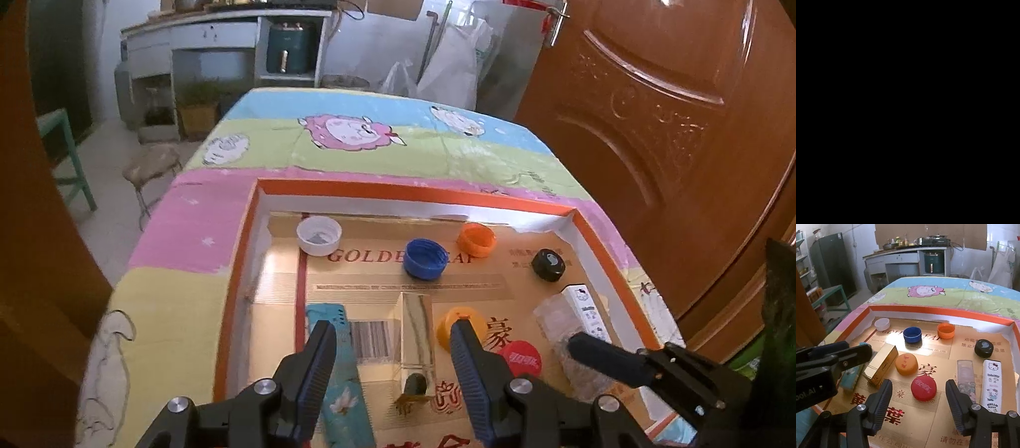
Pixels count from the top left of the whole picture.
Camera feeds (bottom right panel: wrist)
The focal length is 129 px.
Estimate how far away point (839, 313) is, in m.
1.65
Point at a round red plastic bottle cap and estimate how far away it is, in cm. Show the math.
Pixel: (923, 389)
Edges: (918, 375), (929, 400)
Span in pixels = √((929 − 918)² + (400 − 375)²) = 27 px
Actual span ≈ 3.1 cm
Depth = focal length × actual span ÷ span in pixels = 129 × 3.1 ÷ 27 = 14.8 cm
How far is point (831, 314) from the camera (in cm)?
168.6
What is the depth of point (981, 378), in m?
0.15
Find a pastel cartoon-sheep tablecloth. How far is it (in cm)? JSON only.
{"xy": [964, 298], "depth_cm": 31.5}
